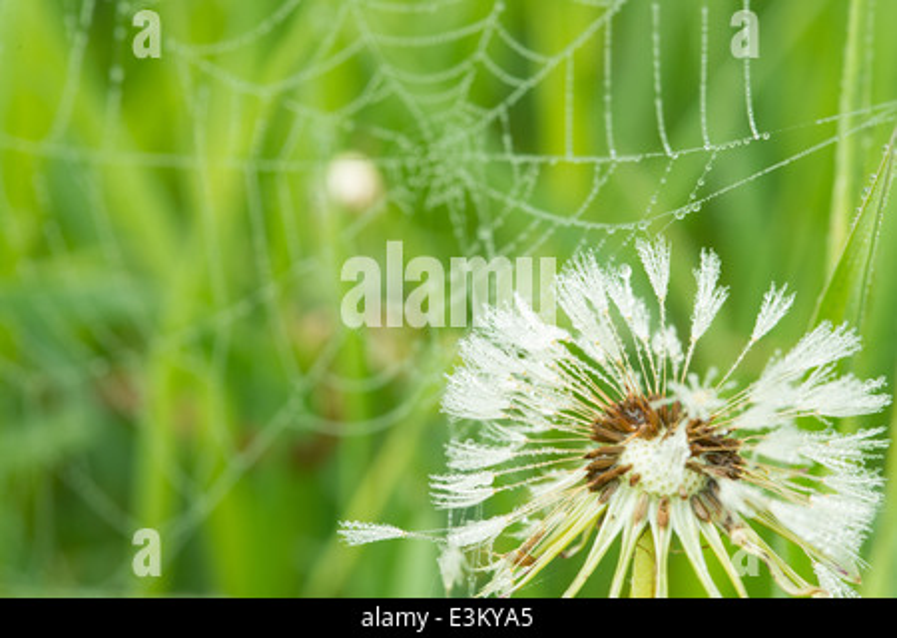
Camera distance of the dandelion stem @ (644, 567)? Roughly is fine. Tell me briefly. Depth: 0.19 m.
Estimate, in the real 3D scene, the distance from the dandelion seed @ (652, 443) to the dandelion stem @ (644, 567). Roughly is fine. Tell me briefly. Straight line: 0.01 m.
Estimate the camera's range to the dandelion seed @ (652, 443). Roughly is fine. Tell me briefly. Roughly 0.19 m from the viewpoint.
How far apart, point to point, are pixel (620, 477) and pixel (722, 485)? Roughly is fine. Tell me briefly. Estimated: 0.01 m.
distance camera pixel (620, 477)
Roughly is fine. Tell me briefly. Approximately 0.19 m.
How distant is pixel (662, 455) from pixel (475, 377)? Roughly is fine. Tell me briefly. Looks like 0.02 m.
